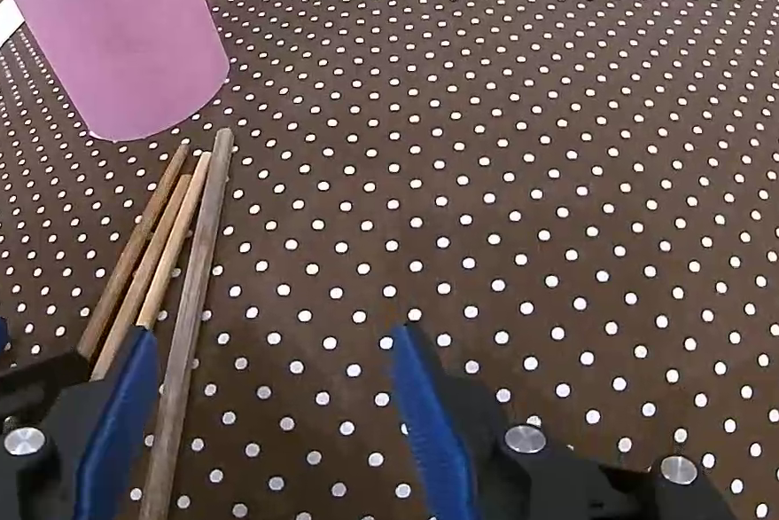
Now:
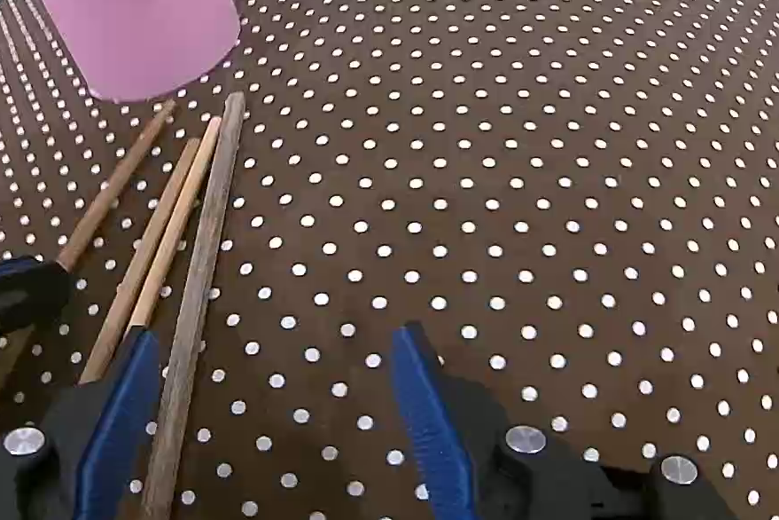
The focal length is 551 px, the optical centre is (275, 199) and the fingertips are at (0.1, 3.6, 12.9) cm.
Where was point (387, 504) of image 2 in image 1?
[369, 503]
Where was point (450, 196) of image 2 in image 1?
[426, 214]
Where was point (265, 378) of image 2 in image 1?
[253, 390]
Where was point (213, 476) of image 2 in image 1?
[206, 481]
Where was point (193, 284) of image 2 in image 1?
[186, 306]
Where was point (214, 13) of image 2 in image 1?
[202, 55]
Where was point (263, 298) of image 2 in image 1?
[251, 317]
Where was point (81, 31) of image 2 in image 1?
[77, 78]
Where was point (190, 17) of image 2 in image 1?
[178, 60]
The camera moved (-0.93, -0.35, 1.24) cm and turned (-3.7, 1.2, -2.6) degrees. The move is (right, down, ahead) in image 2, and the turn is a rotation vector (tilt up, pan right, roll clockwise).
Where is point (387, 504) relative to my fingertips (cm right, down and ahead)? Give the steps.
Match in image 1: (369, 503)
Lens distortion: too large to triangulate
Depth ≈ 11.8 cm
Right of the camera ≈ 2.8 cm
Down from the camera ≈ 7.5 cm
Offset = (right, down, depth) − fingertips = (2.8, 7.5, 11.8) − (0.1, 3.6, 12.9) = (2.7, 3.9, -1.1) cm
If I closed now, would that point be between the fingertips? no
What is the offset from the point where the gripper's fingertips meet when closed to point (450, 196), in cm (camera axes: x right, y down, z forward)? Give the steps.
Match in image 1: (426, 214)
Lens distortion: too large to triangulate
Depth ≈ 17.5 cm
Right of the camera ≈ 5.8 cm
Down from the camera ≈ -0.1 cm
Offset = (right, down, depth) − fingertips = (5.8, -0.1, 17.5) − (0.1, 3.6, 12.9) = (5.7, -3.7, 4.6) cm
If I closed now, would that point be between the fingertips? no
